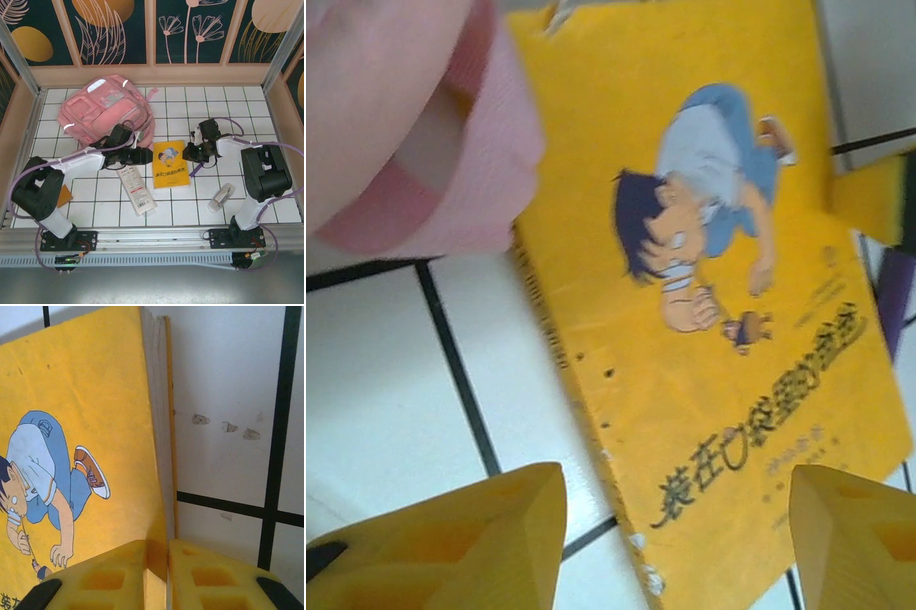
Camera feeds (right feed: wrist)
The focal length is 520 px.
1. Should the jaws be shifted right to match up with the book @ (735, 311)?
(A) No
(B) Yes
(B) Yes
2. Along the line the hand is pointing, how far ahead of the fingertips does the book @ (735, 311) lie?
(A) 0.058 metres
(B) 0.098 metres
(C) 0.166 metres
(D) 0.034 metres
(B) 0.098 metres
